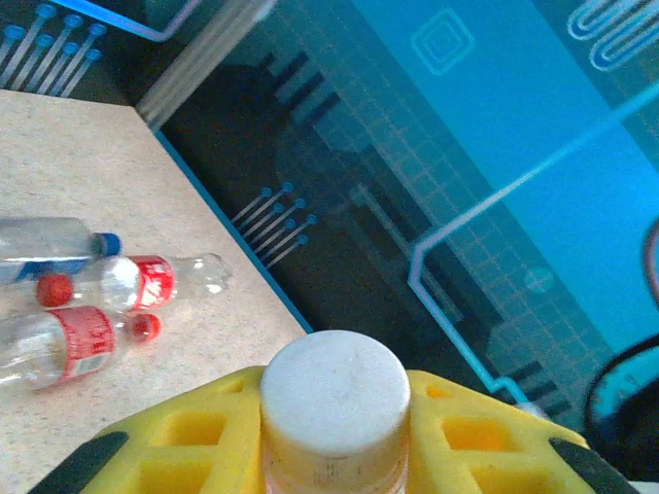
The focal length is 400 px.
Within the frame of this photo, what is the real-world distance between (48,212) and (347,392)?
0.502m

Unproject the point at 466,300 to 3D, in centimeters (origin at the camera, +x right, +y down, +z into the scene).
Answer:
(23.7, 9.2, 68.9)

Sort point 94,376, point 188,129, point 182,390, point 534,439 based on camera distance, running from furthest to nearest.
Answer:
point 188,129 > point 182,390 > point 94,376 > point 534,439

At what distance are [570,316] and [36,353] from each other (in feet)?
2.329

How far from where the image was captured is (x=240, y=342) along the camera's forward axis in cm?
58.2

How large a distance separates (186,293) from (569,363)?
24.48 inches

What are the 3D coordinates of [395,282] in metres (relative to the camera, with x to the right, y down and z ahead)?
(0.119, 0.064, 0.716)

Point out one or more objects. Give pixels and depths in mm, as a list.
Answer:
- white-capped bottle (335, 396): 78 mm

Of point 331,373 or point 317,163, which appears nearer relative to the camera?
point 331,373

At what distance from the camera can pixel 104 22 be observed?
52.7cm

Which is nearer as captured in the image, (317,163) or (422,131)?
(422,131)

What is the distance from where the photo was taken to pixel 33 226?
36.7 centimetres

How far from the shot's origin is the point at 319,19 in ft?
2.118

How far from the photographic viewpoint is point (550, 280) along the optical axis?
0.644 m

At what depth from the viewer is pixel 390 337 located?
74.2 centimetres

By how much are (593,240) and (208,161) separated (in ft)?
2.204

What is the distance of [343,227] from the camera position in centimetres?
71.9

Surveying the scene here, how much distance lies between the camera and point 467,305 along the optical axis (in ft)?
2.265
